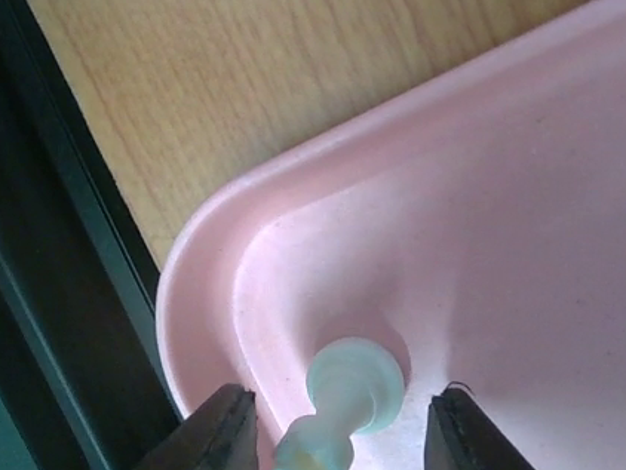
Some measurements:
How far does point (x=177, y=24) lie from the point of view of this shot? [millimetres] Digits only.

103

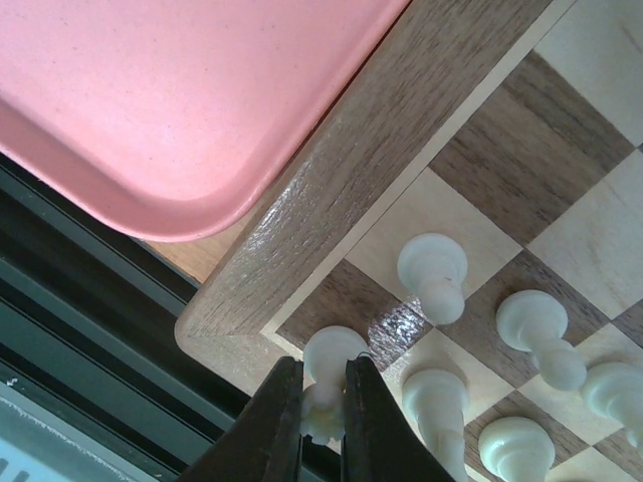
How far does point (x=508, y=268) lie from the point of view of this shot? [millimetres] Digits only.

94

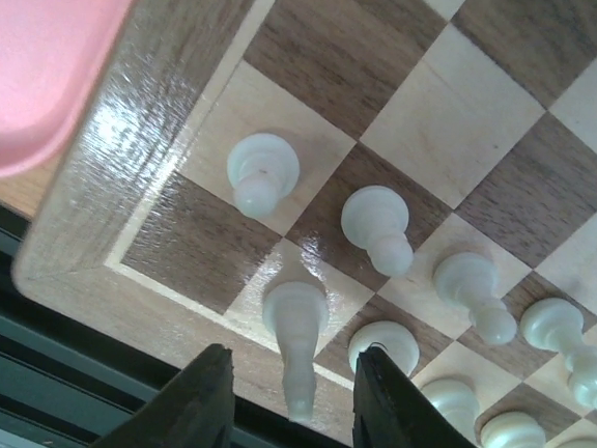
How far does point (x=76, y=356) lie from the point of view of this shot? [millimetres] Digits only.

151

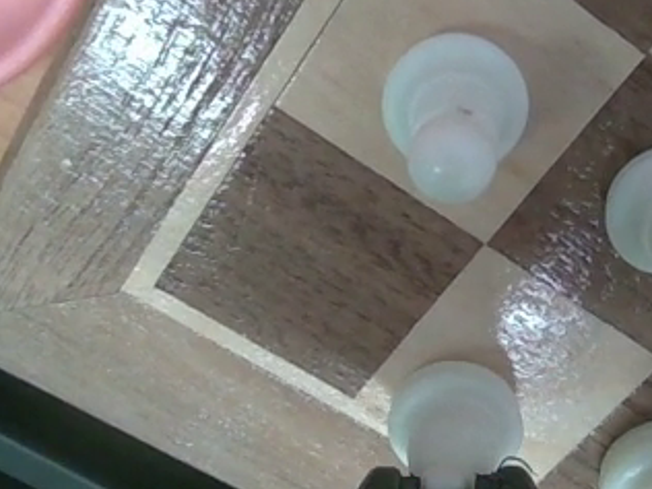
How far does point (x=640, y=403) lie from the point of view of this shot? [millimetres] Digits only.

108

